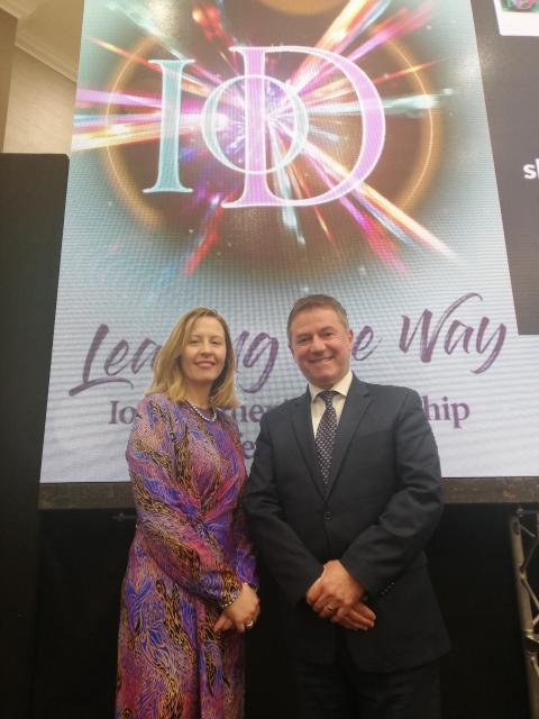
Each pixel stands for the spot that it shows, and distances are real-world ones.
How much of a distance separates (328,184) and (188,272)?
2.43 ft

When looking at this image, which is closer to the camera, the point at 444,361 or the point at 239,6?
the point at 444,361

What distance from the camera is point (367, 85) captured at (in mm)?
2391

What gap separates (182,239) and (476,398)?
4.49 feet

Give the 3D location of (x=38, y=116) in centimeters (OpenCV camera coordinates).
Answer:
(-149, -157, 327)

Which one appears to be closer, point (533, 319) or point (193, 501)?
point (193, 501)

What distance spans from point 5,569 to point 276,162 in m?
2.02

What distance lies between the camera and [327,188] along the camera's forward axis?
2.24 meters

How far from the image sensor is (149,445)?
139cm

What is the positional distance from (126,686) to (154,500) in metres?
0.49

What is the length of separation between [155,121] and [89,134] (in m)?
0.31

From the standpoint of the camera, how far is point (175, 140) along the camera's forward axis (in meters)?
2.32

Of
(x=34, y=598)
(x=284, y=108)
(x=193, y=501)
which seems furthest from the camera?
(x=284, y=108)

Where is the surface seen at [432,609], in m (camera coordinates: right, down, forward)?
(0.45, 0.68, 1.38)

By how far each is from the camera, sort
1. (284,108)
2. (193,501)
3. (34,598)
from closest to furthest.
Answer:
(193,501) < (34,598) < (284,108)

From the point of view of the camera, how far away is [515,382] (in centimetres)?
200

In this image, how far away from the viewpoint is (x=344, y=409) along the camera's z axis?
151 centimetres

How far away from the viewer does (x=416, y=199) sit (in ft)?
7.30

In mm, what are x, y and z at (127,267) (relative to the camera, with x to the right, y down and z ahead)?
(-602, -388, 2146)

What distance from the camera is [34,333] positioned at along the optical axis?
2156mm

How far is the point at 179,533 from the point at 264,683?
3.62ft

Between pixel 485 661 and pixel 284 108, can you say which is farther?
pixel 284 108

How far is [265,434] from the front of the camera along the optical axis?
1580 millimetres
